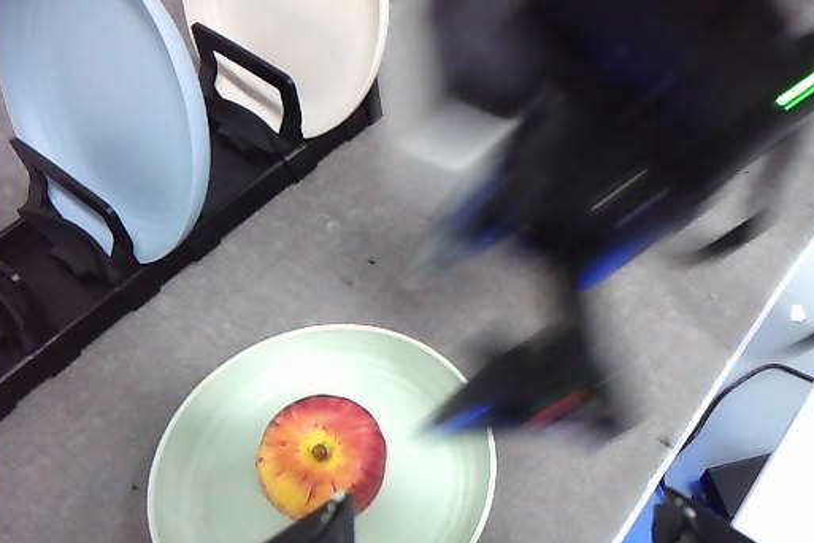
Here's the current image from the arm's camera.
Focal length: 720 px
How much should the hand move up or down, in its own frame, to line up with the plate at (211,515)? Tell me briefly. The gripper should go 6.3 inches down.
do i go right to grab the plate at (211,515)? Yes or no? No
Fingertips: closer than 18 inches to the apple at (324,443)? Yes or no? Yes
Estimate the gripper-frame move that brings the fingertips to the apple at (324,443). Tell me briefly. Move 3.9 inches left, 4.1 inches down and 9.5 inches forward.
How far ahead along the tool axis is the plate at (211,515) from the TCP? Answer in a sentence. The along-axis distance from the fingertips to the plate at (211,515) works out to 10.1 inches.
